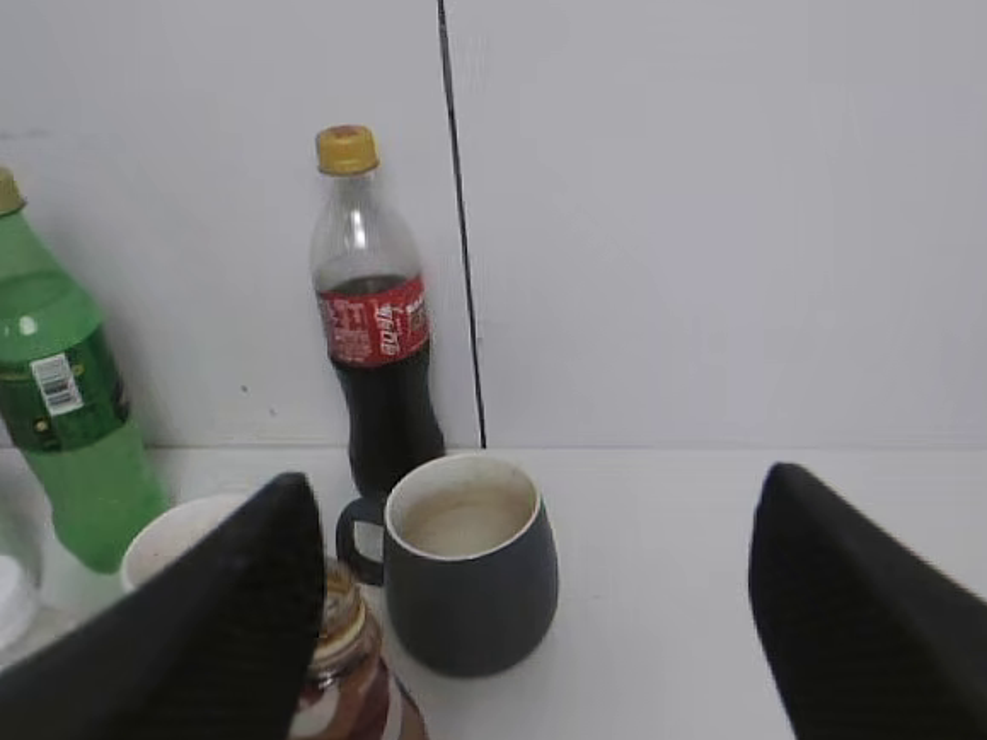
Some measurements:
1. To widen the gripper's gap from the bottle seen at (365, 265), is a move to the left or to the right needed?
right
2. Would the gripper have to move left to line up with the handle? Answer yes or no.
yes
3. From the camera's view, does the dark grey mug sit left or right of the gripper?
left
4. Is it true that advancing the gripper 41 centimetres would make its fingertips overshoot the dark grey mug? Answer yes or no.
yes
